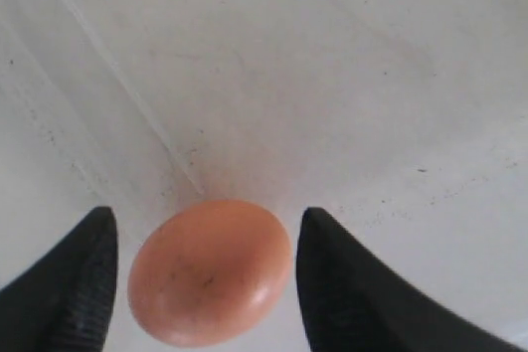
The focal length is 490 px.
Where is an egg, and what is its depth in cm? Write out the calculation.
Position in the image: (211, 271)
Edge pixels: (134, 316), (286, 230)
Size in the image = √((286 - 134)² + (316 - 230)²) = 175 px
Real size ≈ 5.3 cm
Depth = focal length · real size / size in the image = 490 · 5.3 / 175 = 14.8 cm
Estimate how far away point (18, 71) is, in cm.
17.1
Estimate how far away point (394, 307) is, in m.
0.076
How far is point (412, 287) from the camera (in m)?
0.084
